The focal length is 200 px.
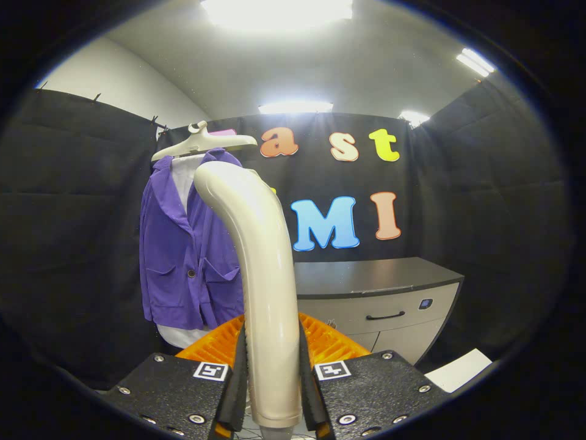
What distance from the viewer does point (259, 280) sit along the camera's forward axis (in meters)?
0.110

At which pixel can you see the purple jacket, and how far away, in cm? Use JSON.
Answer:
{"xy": [187, 256], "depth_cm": 46.2}

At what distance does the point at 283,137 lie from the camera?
1109mm

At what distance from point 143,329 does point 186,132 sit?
1.438 m

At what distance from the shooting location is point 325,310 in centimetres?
43.3

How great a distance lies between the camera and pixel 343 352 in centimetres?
8.0

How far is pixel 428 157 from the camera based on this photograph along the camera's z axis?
3.213ft

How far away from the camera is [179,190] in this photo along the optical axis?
0.517 metres

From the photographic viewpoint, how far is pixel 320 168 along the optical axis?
108.6 centimetres

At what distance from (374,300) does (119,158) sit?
139.1 cm

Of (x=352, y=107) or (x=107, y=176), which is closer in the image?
(x=107, y=176)

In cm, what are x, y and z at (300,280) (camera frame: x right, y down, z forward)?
(2.2, 19.0, 52.4)

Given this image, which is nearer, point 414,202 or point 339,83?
point 414,202

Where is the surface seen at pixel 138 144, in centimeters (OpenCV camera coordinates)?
(-96.9, -58.2, 91.7)

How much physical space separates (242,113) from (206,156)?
2831 millimetres

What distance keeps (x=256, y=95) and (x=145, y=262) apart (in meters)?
2.771

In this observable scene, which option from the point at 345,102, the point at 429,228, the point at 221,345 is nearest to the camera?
the point at 221,345

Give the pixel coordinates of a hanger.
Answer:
[202,142]

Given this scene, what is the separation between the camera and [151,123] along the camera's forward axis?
1007 millimetres

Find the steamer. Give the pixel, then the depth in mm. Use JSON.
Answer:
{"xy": [266, 275], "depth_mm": 111}
